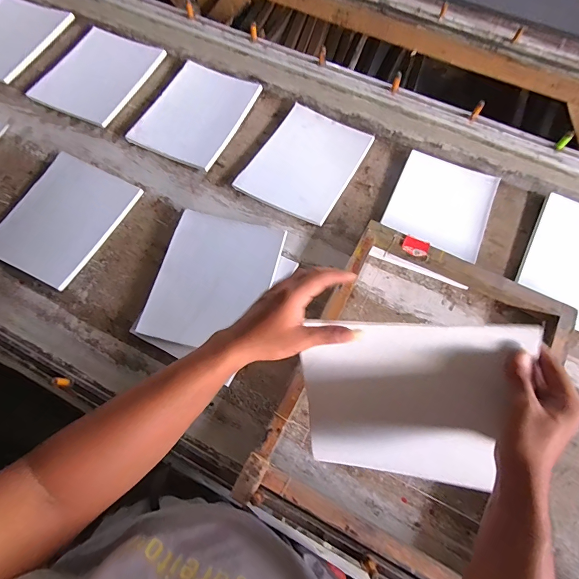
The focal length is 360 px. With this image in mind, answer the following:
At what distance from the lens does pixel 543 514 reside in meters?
0.336

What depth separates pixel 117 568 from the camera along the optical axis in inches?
11.89

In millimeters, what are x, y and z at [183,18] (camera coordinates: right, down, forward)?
(-269, -685, 904)

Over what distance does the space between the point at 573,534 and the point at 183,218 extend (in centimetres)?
85.5

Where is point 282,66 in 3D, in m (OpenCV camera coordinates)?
(-0.017, -0.552, 0.886)

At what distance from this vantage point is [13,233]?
0.715 meters

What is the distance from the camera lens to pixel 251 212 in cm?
76.5

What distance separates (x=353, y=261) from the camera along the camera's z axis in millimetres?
676

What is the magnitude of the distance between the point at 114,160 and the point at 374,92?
0.619m

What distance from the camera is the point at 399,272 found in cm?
71.8

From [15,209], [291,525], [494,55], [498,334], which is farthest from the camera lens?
[494,55]

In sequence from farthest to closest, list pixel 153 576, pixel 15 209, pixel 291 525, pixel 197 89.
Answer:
pixel 197 89
pixel 15 209
pixel 291 525
pixel 153 576

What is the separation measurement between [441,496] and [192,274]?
1.872ft

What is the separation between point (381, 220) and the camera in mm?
751

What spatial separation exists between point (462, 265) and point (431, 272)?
0.209 ft

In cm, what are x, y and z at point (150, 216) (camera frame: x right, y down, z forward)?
(-29.5, -15.5, 75.6)

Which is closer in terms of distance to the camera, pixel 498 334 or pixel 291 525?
pixel 498 334

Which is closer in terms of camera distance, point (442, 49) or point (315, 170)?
point (315, 170)

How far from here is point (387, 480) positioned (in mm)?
587

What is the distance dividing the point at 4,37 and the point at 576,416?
133.8cm

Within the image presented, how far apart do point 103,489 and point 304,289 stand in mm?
290

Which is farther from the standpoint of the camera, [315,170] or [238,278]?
[315,170]

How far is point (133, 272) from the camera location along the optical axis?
0.714 m
